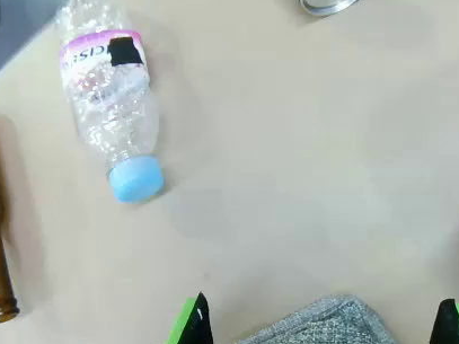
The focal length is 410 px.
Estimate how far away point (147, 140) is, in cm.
22.7
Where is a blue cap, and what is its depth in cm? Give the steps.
Pixel: (134, 178)
Edges: (129, 159), (143, 199)
Apparent size = √((143 - 129)² + (199 - 159)²) = 42 px
Actual size ≈ 2.3 cm
Depth = focal length × actual size / apparent size = 410 × 2.3 / 42 = 22.5 cm
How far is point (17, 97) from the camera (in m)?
0.237
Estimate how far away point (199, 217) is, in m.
0.226
